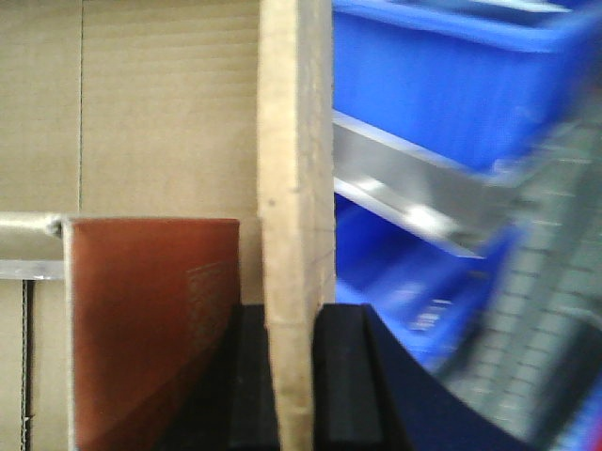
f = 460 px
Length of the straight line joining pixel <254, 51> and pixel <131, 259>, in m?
0.207

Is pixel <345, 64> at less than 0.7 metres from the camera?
Yes.

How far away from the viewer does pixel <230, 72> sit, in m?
0.274

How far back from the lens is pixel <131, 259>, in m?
0.097

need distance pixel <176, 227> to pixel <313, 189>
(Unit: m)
0.038

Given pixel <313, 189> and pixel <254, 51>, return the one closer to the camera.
pixel <313, 189>

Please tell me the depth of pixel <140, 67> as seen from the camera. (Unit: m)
0.278

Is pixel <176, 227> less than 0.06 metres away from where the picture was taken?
No.

